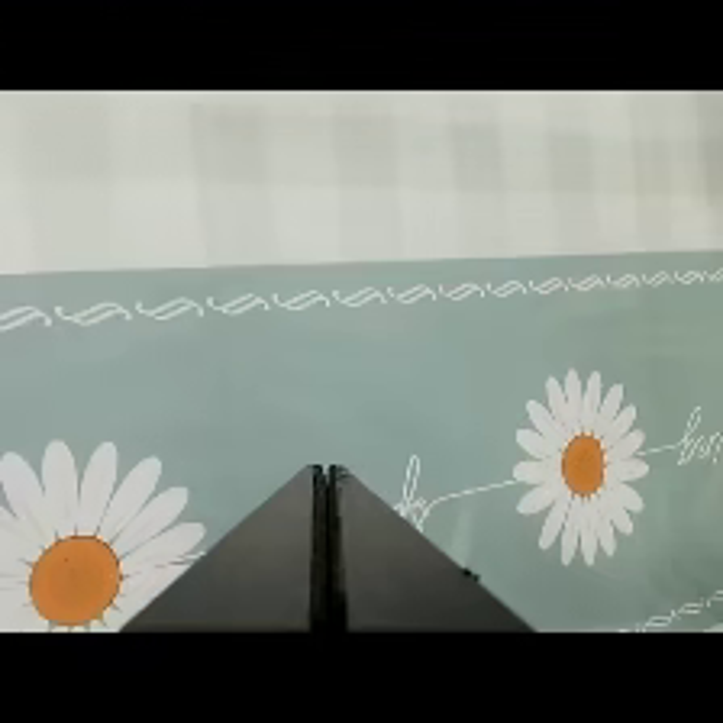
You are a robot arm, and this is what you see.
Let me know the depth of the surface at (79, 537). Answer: 33.2 centimetres.
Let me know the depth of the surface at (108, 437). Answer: 34.0 centimetres.
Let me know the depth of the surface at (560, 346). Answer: 48.1 centimetres.
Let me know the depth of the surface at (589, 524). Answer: 48.7 centimetres.
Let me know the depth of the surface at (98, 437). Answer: 33.8 centimetres.
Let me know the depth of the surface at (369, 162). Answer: 41.6 centimetres.
